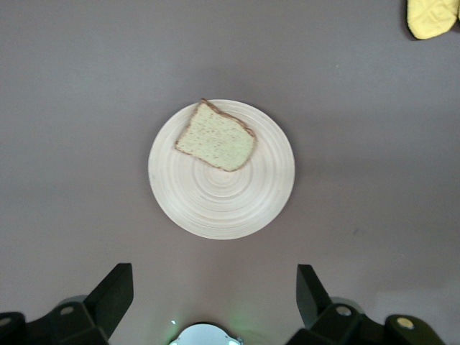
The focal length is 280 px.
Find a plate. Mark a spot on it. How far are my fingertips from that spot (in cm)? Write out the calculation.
Where the fingertips would meet: pixel (214, 280), depth ~ 16.4 cm
Plate: pixel (223, 201), depth ~ 62.4 cm
Ahead = object depth - fingertip depth = 62.4 - 16.4 = 46.0 cm
Right of the fingertips ~ -1.0 cm
Down from the fingertips ~ -0.4 cm
Straight-line distance = sqrt(ahead**2 + right**2 + down**2) = sqrt(46.0**2 + (-1.0)**2 + (-0.4)**2) = 46.0 cm
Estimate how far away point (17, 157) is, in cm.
61.4
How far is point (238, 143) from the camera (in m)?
0.562
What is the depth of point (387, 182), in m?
0.630
